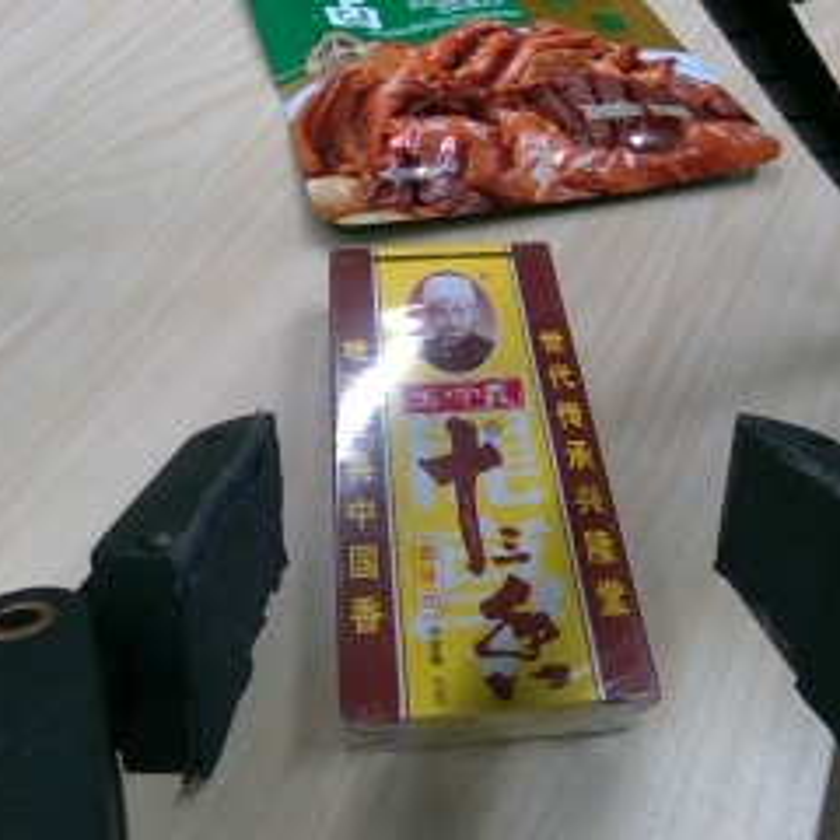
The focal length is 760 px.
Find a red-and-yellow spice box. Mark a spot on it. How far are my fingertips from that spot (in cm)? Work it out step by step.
Where the fingertips would meet: at (502, 470), depth: about 11.4 cm
Red-and-yellow spice box: at (491, 621), depth: about 14.3 cm
Ahead = object depth - fingertip depth = 14.3 - 11.4 = 2.9 cm
Right of the fingertips: about 0.1 cm
Down from the fingertips: about 3.0 cm
Straight-line distance = sqrt(ahead^2 + right^2 + down^2) = sqrt(2.9^2 + 0.1^2 + 3.0^2) = 4.2 cm
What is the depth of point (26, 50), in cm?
28.4
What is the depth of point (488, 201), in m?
0.24
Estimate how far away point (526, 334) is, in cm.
18.3
